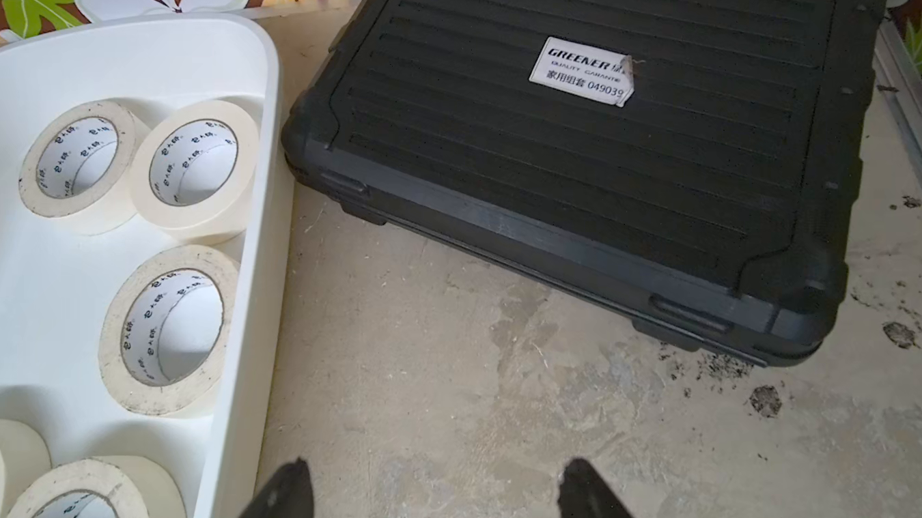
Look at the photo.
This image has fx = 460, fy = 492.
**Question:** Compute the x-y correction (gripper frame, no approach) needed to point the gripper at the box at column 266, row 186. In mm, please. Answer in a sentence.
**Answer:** To line the gripper up with the box at column 266, row 186 in its own frame, it should move 110 millimeters left and 27 millimeters down.

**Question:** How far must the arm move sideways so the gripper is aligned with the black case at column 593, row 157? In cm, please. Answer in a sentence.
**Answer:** The arm's lateral step to align the jaws with the black case at column 593, row 157 is 10.2 centimeters right.

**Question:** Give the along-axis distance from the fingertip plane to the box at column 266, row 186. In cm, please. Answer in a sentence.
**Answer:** The fingertips would come level with the box at column 266, row 186 after a forward move of 22.1 centimeters.

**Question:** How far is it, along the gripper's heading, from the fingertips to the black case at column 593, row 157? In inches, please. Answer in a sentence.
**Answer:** The forward offset of the black case at column 593, row 157 from the gripper's fingertips along the approach axis is 8.6 inches.

